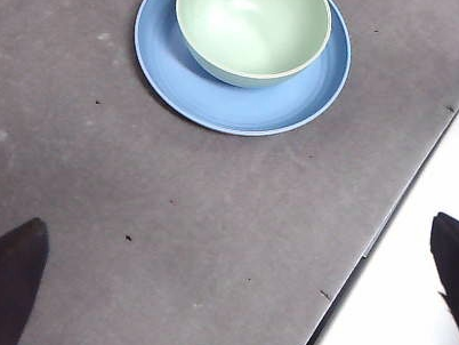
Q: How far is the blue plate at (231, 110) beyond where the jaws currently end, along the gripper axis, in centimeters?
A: about 32.6 cm
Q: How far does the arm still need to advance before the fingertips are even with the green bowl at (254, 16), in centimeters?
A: about 40.3 cm
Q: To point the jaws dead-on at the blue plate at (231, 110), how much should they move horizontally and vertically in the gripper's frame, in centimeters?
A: left: 1.0 cm, then down: 9.4 cm
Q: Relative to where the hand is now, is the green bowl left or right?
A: right
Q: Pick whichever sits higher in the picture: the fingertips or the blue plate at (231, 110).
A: the blue plate at (231, 110)
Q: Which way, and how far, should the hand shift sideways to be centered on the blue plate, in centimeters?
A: left: 1.0 cm
